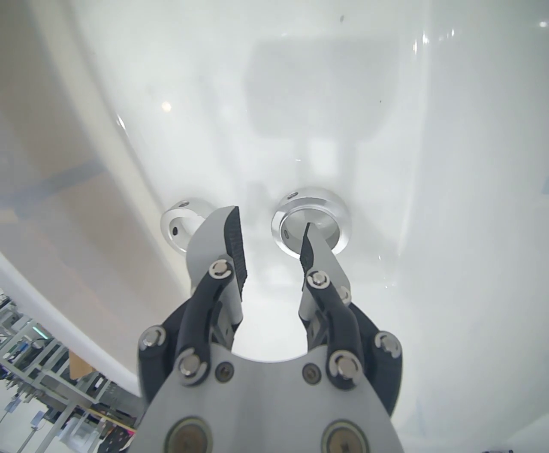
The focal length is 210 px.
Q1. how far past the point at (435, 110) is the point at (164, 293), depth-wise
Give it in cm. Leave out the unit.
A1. 11.2

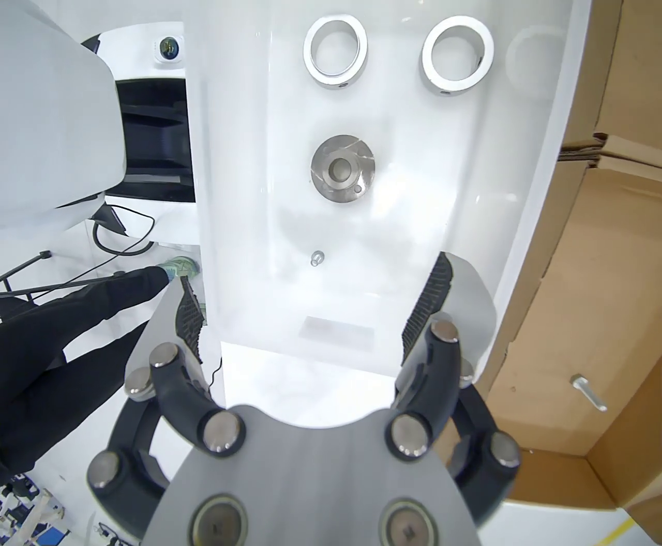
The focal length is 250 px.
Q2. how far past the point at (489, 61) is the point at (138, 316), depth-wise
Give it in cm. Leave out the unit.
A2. 119.9

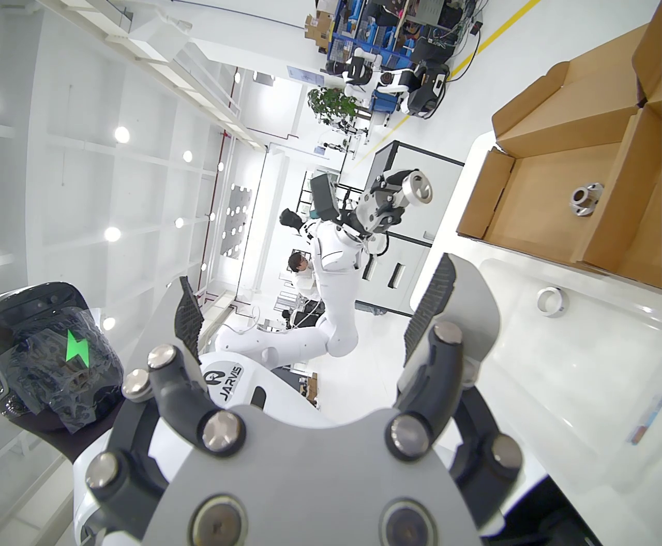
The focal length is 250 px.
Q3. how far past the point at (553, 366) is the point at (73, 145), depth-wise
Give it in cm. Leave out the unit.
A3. 228.6

